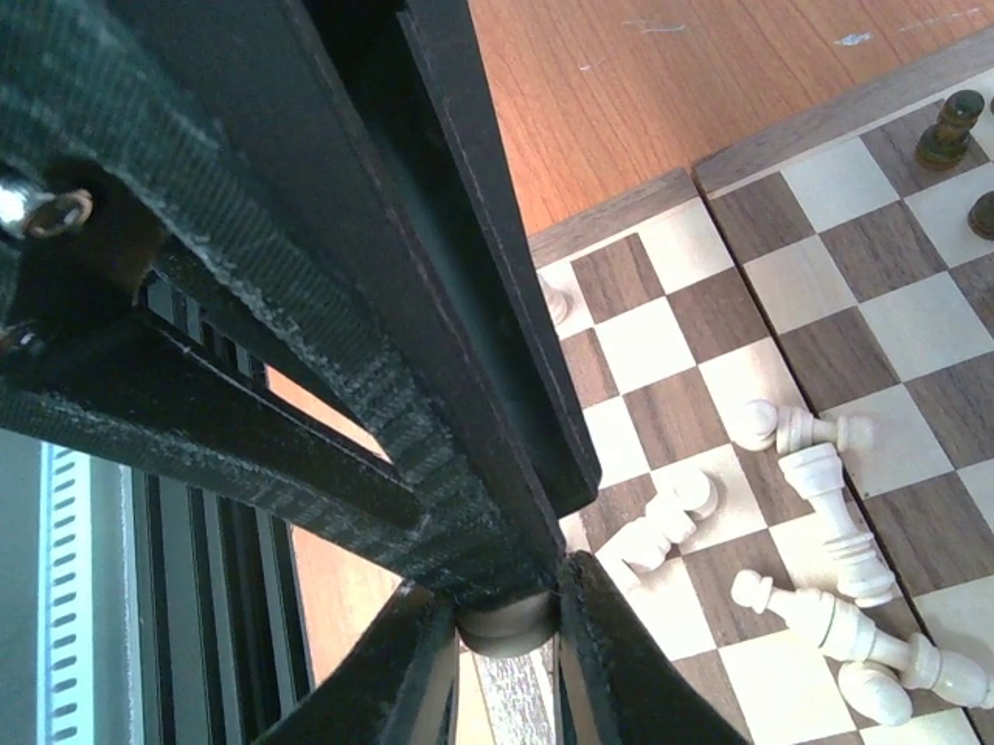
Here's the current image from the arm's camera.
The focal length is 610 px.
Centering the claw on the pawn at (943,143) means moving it 14.8cm right and 5.3cm up.
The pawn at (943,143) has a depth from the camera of 20.5cm.
